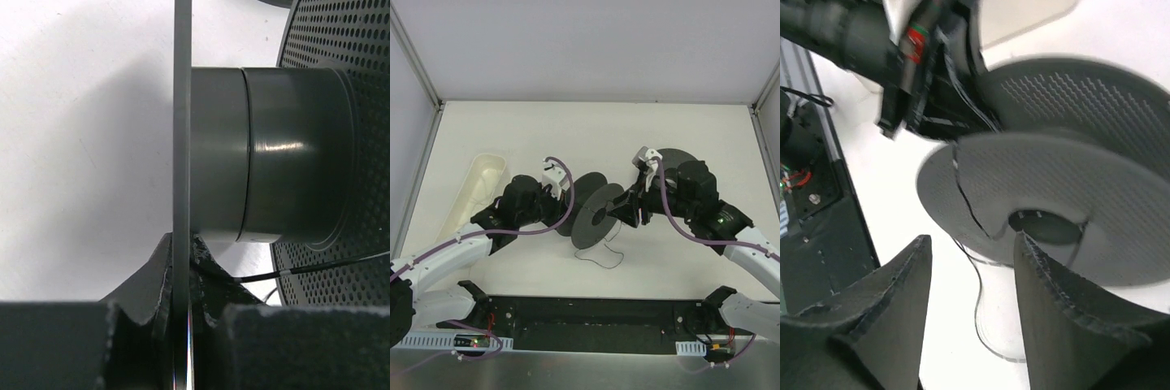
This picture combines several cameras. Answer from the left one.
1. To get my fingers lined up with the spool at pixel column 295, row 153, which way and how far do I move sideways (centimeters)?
Best guess: 4.6 cm right.
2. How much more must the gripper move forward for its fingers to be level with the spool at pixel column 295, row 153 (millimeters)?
29 mm in the pointing direction.
